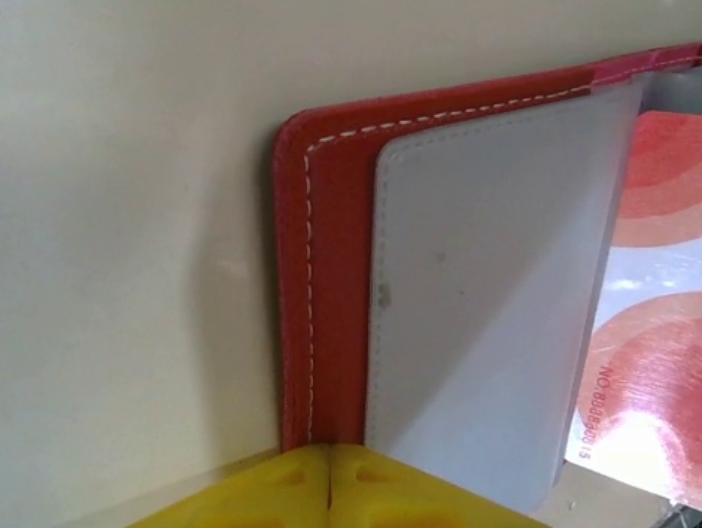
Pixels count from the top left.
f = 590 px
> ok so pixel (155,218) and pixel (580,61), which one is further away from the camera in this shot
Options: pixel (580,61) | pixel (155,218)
pixel (580,61)
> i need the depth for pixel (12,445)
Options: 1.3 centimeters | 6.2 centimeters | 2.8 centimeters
6.2 centimeters
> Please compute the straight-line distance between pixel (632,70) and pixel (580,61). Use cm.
1.2 centimeters.
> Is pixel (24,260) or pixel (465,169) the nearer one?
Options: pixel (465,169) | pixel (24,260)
pixel (24,260)
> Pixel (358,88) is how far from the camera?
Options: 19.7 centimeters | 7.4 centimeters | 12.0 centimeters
7.4 centimeters
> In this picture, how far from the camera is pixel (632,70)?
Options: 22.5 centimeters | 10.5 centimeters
10.5 centimeters
